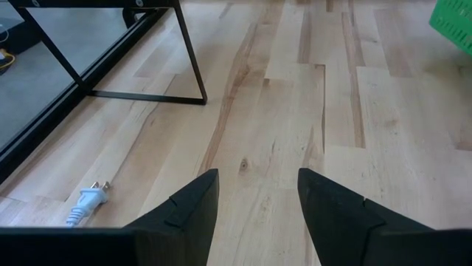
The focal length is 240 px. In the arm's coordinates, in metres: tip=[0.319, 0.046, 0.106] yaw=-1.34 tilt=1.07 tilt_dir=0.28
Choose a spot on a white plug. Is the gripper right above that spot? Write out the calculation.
White plug: at (94, 196)
Spot straight below the gripper: (265, 253)
Error right in the image ≈ -0.165 m
Error up in the image ≈ 0.051 m
Image right, in the arm's axes = (cos(yaw), sin(yaw)) = (cos(-1.34), sin(-1.34)) = (0.229, -0.973)
Image up, in the arm's axes = (-sin(yaw), cos(yaw)) = (0.973, 0.229)
Move = error right * image right + error up * image up = -0.165 * (0.229, -0.973) + 0.051 * (0.973, 0.229) = (0.012, 0.172) m
Goal = tip + move = (0.319, 0.046) + (0.012, 0.172) = (0.331, 0.218) m
Length of the move = sqrt(0.012^2 + 0.172^2) = 0.172 m
Lined up (within 0.02 m)? 0.172 >= 0.02, so no
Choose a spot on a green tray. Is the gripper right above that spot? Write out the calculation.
Green tray: at (451, 18)
Spot straight below the gripper: (265, 253)
Error right in the image ≈ 0.269 m
Error up in the image ≈ 0.267 m
Image right, in the arm's axes = (cos(yaw), sin(yaw)) = (cos(-1.34), sin(-1.34)) = (0.229, -0.973)
Image up, in the arm's axes = (-sin(yaw), cos(yaw)) = (0.973, 0.229)
Move = error right * image right + error up * image up = 0.269 * (0.229, -0.973) + 0.267 * (0.973, 0.229) = (0.321, -0.201) m
Goal = tip + move = (0.319, 0.046) + (0.321, -0.201) = (0.640, -0.155) m
Length of the move = sqrt(0.321^2 + (-0.201)^2) = 0.379 m
Lined up (within 0.02 m)? 0.379 >= 0.02, so no
